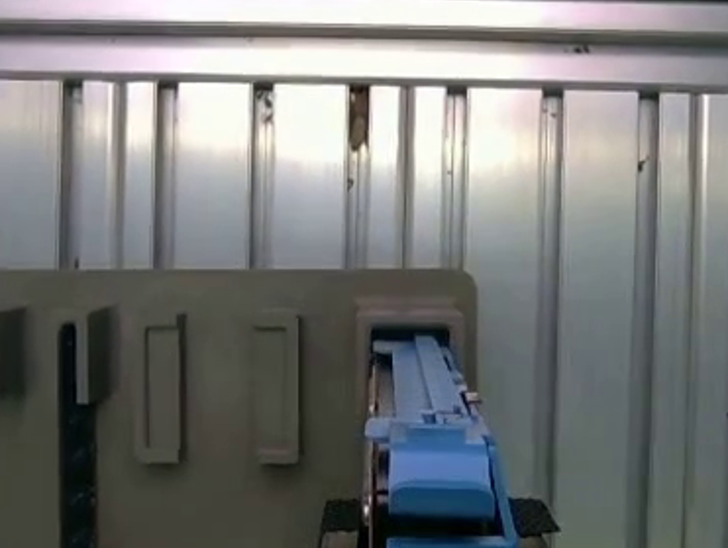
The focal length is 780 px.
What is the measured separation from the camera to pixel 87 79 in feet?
1.063

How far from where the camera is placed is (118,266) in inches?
12.87

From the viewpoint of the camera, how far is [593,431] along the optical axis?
1.068 feet

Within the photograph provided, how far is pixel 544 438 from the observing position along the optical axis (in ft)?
1.073

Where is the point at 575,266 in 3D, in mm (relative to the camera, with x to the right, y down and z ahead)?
(88, -3, 322)

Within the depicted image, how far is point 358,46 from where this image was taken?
1.048ft

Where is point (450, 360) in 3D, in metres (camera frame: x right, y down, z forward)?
(0.026, 0.025, 0.233)

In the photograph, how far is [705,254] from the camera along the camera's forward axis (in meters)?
0.320

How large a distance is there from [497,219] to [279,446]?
0.416ft

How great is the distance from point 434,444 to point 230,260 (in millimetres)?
197

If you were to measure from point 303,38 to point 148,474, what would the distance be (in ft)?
0.622

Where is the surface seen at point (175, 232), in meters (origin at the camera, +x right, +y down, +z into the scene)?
(-0.078, -0.017, 0.326)

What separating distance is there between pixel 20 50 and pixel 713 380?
320mm

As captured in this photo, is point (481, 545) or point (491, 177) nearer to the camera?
point (481, 545)

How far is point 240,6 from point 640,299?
0.206 meters

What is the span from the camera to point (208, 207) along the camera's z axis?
0.324 metres

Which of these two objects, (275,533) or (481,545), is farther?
(275,533)

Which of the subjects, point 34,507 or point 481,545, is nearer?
point 481,545

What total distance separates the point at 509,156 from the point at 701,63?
8.8cm

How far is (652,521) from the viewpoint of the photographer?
1.073 feet

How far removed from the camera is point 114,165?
0.325 meters
